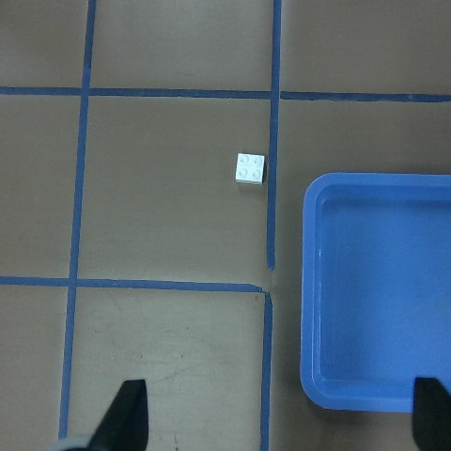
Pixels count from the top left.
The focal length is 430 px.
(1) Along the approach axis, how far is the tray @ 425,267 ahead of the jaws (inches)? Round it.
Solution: 14 in.
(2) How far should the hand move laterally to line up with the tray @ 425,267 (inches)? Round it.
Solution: Right: 8 in.
